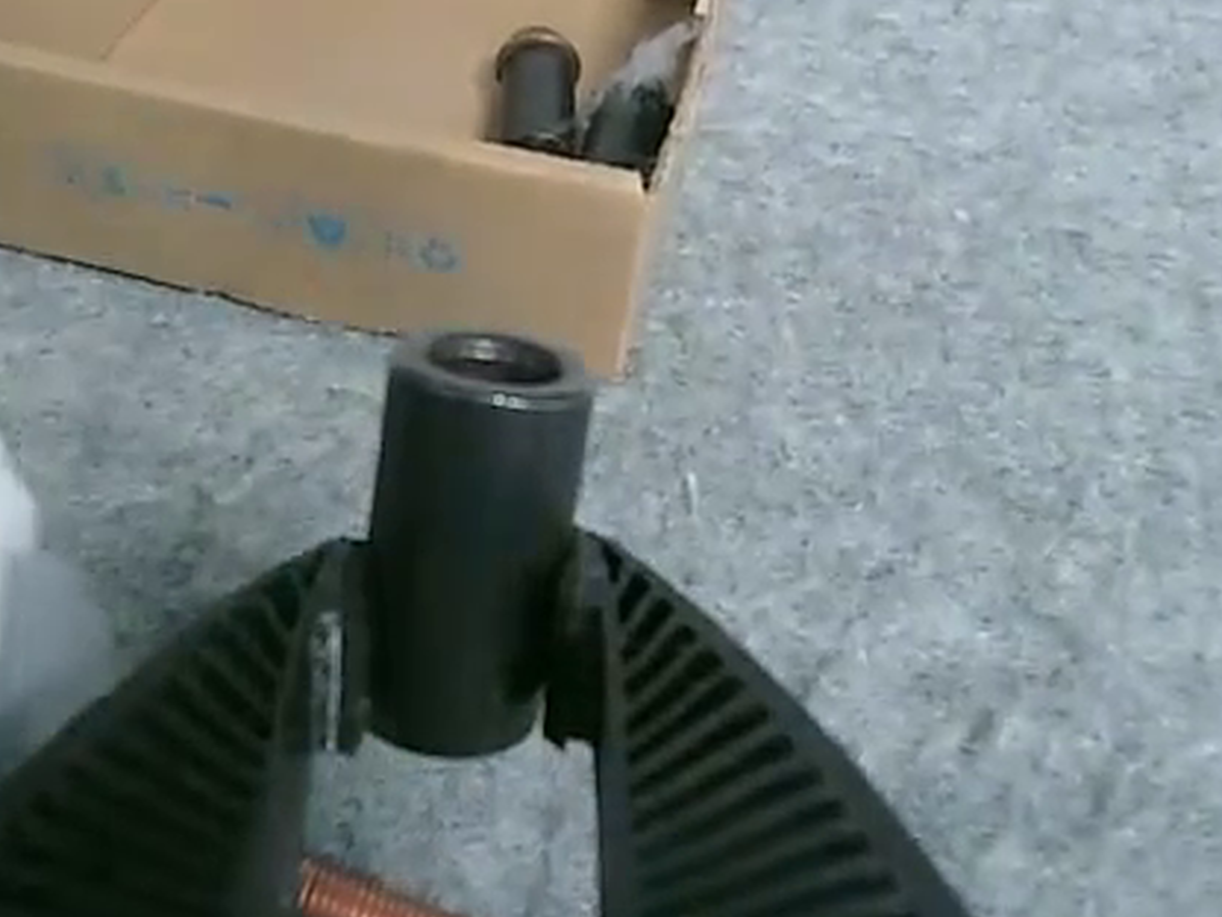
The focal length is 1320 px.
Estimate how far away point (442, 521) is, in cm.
11.8
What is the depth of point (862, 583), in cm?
23.2
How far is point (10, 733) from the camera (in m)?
0.112
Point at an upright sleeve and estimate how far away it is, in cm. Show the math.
Location: (477, 471)
Edges: (368, 530), (566, 557)
Apparent size = sqrt((566 - 368)**2 + (557 - 530)**2) = 200 px
True size ~ 1.9 cm
Distance = focal length * true size / apparent size = 1320 * 1.9 / 200 = 12.5 cm
